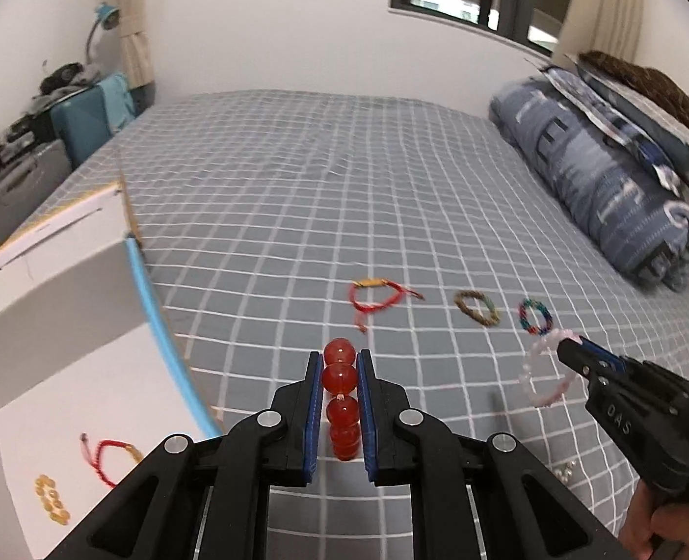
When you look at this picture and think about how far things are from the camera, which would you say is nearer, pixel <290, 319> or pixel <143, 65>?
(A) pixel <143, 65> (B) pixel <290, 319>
(B) pixel <290, 319>
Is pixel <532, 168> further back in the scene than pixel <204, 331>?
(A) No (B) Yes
(B) Yes
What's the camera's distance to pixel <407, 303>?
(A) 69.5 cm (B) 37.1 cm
(B) 37.1 cm
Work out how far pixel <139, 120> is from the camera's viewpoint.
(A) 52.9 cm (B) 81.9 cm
(B) 81.9 cm
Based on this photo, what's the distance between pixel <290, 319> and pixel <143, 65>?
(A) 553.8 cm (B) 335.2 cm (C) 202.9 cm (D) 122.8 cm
(D) 122.8 cm
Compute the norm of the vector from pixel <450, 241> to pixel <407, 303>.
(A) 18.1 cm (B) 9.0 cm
(A) 18.1 cm
